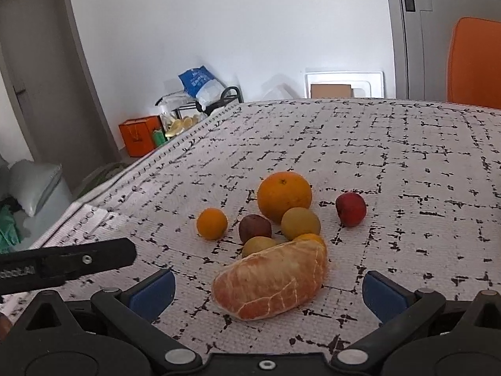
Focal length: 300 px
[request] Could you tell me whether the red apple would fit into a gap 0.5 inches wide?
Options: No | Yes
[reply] No
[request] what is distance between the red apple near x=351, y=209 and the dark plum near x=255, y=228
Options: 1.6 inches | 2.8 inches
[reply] 2.8 inches
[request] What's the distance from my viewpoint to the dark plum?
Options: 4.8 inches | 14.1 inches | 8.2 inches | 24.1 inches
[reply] 8.2 inches
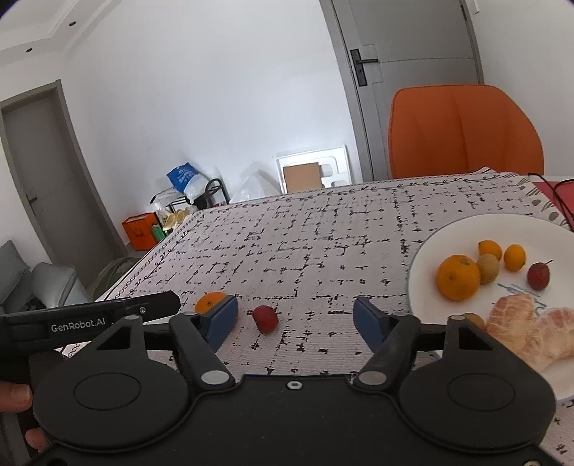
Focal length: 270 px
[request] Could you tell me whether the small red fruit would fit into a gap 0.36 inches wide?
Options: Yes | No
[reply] No
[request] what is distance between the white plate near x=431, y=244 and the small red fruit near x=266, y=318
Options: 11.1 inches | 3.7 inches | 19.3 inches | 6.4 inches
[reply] 6.4 inches
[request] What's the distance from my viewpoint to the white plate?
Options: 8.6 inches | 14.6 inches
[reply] 8.6 inches
